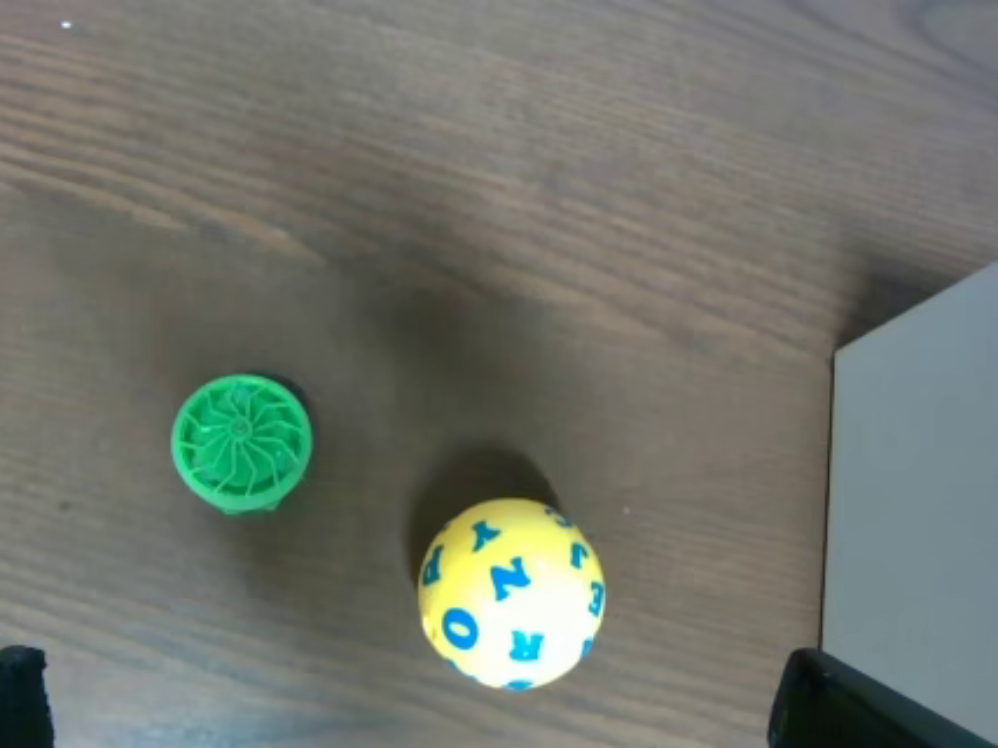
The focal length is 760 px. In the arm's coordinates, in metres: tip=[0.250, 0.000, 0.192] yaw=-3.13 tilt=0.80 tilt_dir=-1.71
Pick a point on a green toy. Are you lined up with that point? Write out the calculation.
Green toy: pixel (241, 431)
Going straight down, the gripper lands at: (316, 682)
Offset right in the picture ≈ -0.034 m
Offset up in the picture ≈ 0.088 m
Picture right, in the arm's axes = (cos(yaw), sin(yaw)) = (cos(-3.13), sin(-3.13)) = (-1.000, -0.012)
Picture up, in the arm's axes = (-sin(yaw), cos(yaw)) = (0.012, -1.000)
Move = offset right × picture right + offset up × picture up = -0.034 × (-1.000, -0.012) + 0.088 × (0.012, -1.000) = (0.035, -0.088) m
Goal = tip + move = (0.250, 0.000) + (0.035, -0.088) = (0.285, -0.088) m
Length of the move = √(0.035² + (-0.088)²) = 0.095 m
Lined up (within 0.02 m)? 0.095 ≥ 0.02, so no
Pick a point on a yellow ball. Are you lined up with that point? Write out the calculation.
Yellow ball: pixel (513, 592)
Going straight down, the gripper lands at: (316, 682)
Offset right in the picture ≈ 0.058 m
Offset up in the picture ≈ 0.028 m
Picture right, in the arm's axes = (cos(yaw), sin(yaw)) = (cos(-3.13), sin(-3.13)) = (-1.000, -0.012)
Picture up, in the arm's axes = (-sin(yaw), cos(yaw)) = (0.012, -1.000)
Move = offset right × picture right + offset up × picture up = 0.058 × (-1.000, -0.012) + 0.028 × (0.012, -1.000) = (-0.058, -0.029) m
Goal = tip + move = (0.250, 0.000) + (-0.058, -0.029) = (0.192, -0.029) m
Length of the move = √((-0.058)² + (-0.029)²) = 0.065 m
Lined up (within 0.02 m)? 0.065 ≥ 0.02, so no
